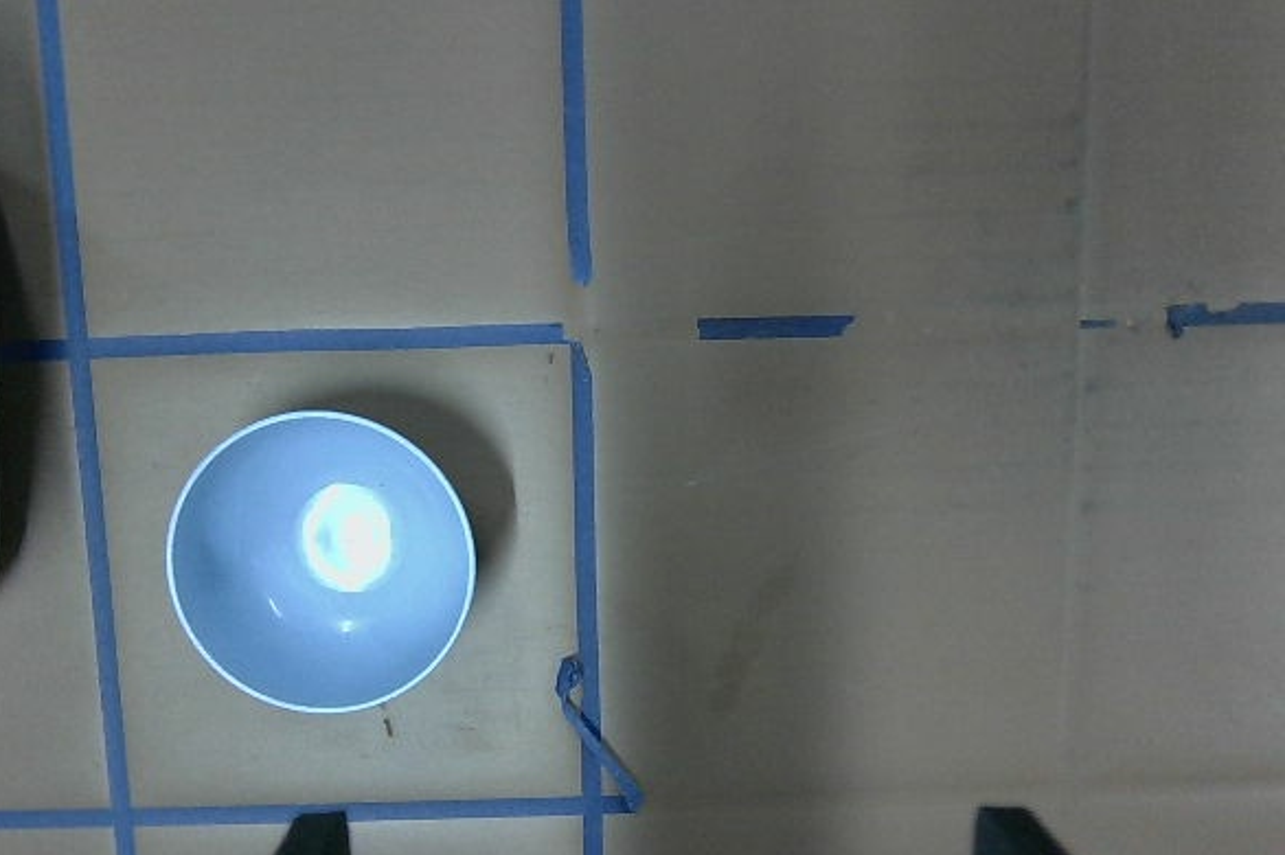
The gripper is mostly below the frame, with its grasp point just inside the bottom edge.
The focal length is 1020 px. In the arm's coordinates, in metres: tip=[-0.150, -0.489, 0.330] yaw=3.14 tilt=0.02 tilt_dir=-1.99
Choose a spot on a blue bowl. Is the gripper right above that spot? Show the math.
Blue bowl: at (316, 555)
Where the gripper would land: (615, 507)
Gap right in the picture ≈ -0.145 m
Gap up in the picture ≈ -0.020 m
Picture right, in the arm's axes = (cos(yaw), sin(yaw)) = (cos(3.14), sin(3.14)) = (-1.000, 0.002)
Picture up, in the arm's axes = (-sin(yaw), cos(yaw)) = (-0.002, -1.000)
Move = gap right · picture right + gap up · picture up = -0.145 · (-1.000, 0.002) + (-0.020) · (-0.002, -1.000) = (0.145, 0.020) m
New position = tip + move = (-0.150, -0.489) + (0.145, 0.020) = (-0.005, -0.469) m
Distance to move = √(0.145² + 0.020²) = 0.146 m
Lined up (within 0.02 m)? 0.146 ≥ 0.02, so no
